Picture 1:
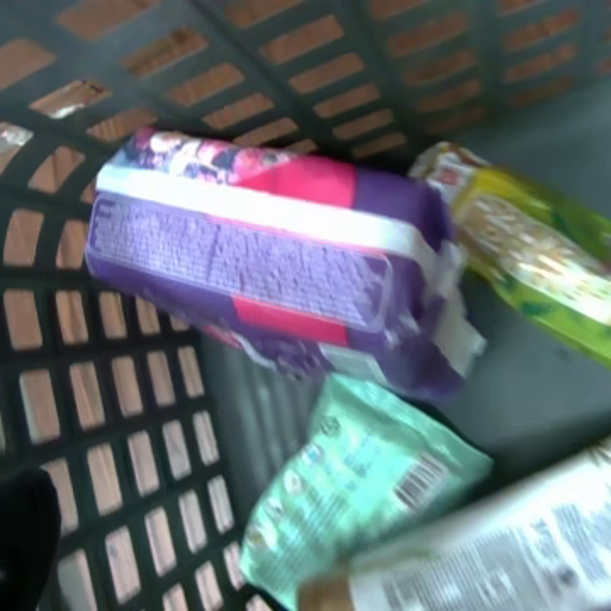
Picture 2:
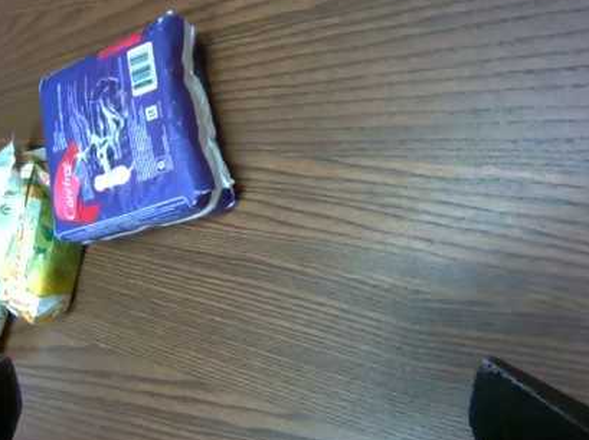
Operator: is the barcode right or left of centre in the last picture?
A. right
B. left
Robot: B
